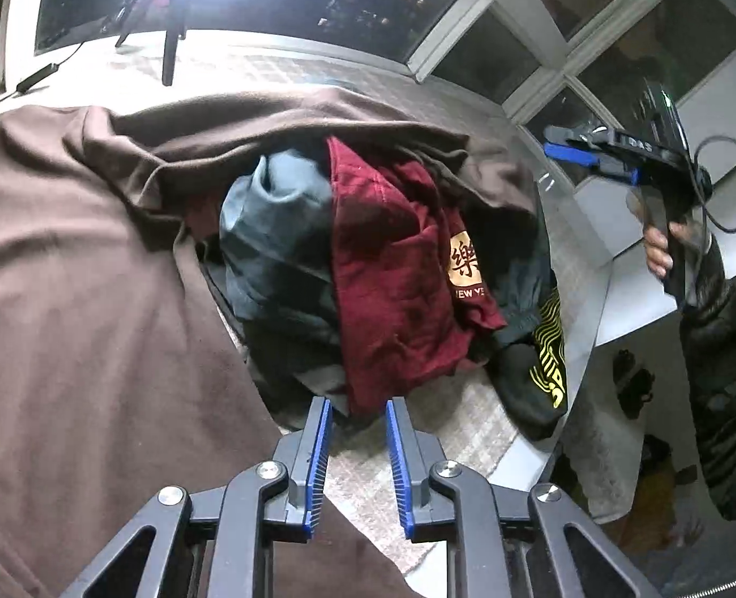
In this photo, of the spot at pixel (x=423, y=52) and the spot at pixel (x=167, y=451), the one closer to the camera is the spot at pixel (x=167, y=451).
In this photo, of the spot at pixel (x=524, y=367) and the spot at pixel (x=317, y=577), the one closer to the camera is the spot at pixel (x=317, y=577).
In this photo, of the spot at pixel (x=211, y=458) and the spot at pixel (x=179, y=65), the one closer to the camera is the spot at pixel (x=211, y=458).
Going straight from the spot at pixel (x=317, y=577) to the spot at pixel (x=167, y=451) covers 4.7 inches.
The camera sees the spot at pixel (x=147, y=303) at a depth of 7.0 inches.
